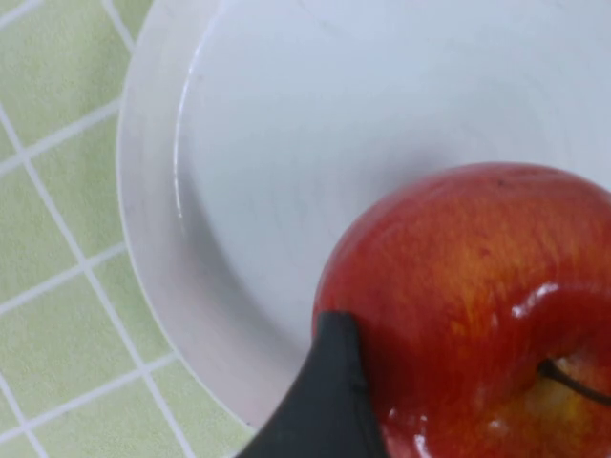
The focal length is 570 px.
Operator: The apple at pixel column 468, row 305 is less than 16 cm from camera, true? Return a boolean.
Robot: true
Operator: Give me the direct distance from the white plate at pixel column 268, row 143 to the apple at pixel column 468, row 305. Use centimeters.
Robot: Roughly 10.6 cm.
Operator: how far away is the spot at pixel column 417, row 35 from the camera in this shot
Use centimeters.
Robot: Depth: 17.5 cm.
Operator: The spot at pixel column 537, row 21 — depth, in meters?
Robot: Around 0.170 m.
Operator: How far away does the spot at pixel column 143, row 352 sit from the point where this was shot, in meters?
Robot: Close to 0.201 m.
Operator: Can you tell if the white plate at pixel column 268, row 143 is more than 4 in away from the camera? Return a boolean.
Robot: true
